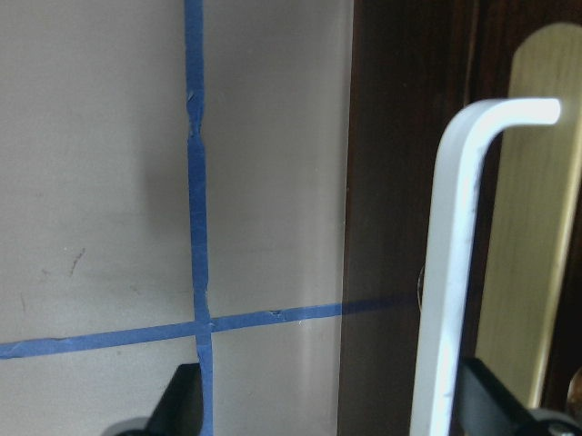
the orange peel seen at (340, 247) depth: not in view
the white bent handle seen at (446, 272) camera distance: 5.3 inches
